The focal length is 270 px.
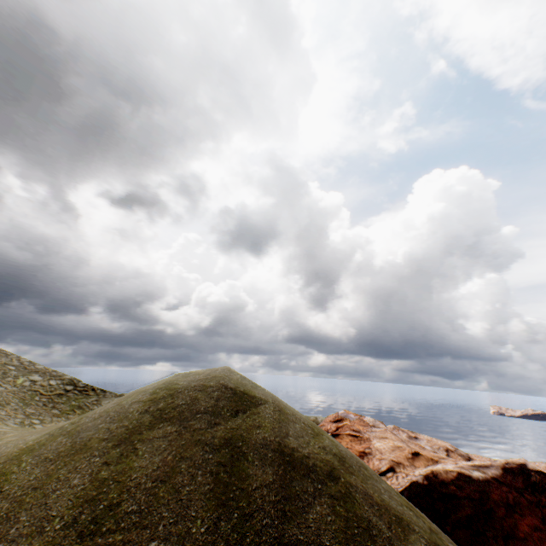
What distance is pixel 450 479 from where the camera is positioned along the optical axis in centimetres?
1409

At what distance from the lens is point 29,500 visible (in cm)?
625

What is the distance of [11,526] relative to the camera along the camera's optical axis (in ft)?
18.7

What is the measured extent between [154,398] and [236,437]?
3551mm

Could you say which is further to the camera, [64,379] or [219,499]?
[64,379]

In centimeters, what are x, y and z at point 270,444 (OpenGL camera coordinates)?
(-6, -509, -809)

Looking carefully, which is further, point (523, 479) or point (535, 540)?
point (523, 479)

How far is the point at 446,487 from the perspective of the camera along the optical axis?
13.7 m

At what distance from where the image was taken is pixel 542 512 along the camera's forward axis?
14.8 meters

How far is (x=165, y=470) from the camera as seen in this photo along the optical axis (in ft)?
22.9

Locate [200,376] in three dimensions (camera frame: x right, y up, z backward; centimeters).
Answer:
(-307, -436, -1149)

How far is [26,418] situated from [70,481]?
2398 centimetres

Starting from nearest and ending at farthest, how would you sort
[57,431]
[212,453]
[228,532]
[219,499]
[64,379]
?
1. [228,532]
2. [219,499]
3. [212,453]
4. [57,431]
5. [64,379]

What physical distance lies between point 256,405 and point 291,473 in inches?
110

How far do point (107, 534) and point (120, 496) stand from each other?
0.75 metres

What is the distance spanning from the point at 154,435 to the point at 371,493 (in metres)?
6.57

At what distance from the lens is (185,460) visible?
7.27m

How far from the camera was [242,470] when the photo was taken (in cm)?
720

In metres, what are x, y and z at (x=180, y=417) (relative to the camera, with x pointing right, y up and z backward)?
(-2.97, -4.65, -8.77)

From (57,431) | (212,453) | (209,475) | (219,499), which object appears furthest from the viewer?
(57,431)

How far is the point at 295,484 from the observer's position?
716cm

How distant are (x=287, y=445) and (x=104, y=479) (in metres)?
4.86

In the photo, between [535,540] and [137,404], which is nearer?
[137,404]
